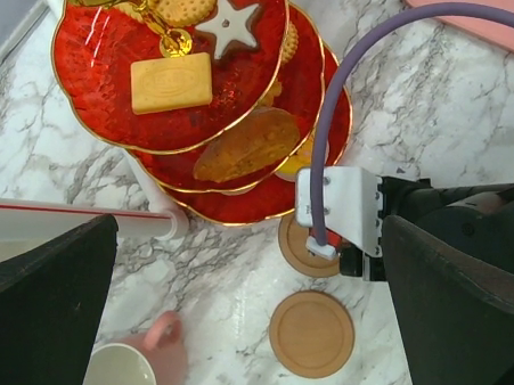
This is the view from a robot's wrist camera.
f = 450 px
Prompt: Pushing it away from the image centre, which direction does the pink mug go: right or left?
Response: left

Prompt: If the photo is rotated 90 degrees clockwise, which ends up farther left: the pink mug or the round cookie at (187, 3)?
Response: the pink mug

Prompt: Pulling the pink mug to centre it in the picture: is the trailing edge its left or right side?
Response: left

